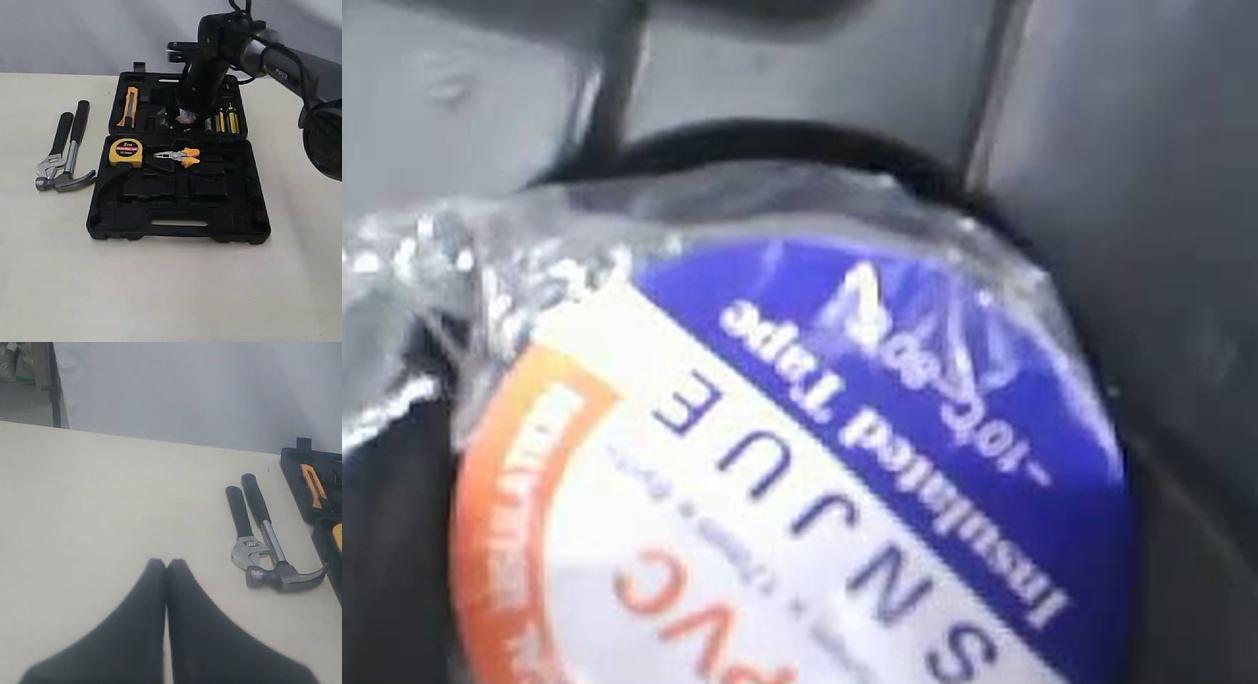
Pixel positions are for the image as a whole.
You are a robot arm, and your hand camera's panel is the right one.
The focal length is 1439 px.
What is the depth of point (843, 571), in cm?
9.2
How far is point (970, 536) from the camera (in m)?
0.092
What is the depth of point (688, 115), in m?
0.121
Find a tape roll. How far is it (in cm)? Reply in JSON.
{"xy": [797, 580], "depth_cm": 9.1}
